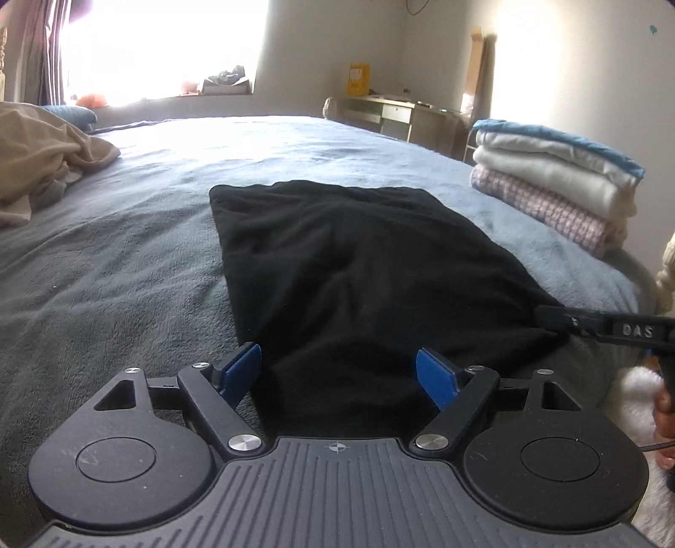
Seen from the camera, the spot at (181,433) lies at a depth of 6.1cm.
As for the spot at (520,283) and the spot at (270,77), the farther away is the spot at (270,77).
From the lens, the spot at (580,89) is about 107.7cm away.
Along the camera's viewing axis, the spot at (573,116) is 117.3cm out.
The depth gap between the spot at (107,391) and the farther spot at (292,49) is 174.0cm.
